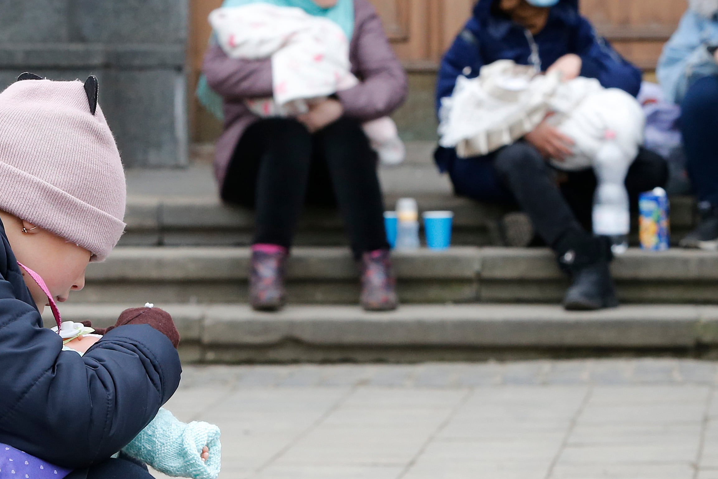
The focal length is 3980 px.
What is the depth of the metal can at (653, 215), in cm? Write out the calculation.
Edges: (655, 187), (655, 250)
Physical size: about 27.8 cm
Size in pixels = 250 - 187 = 63 px
Depth = focal length * physical size / size in pixels = 3980 * 27.8 / 63 = 1756.3 cm
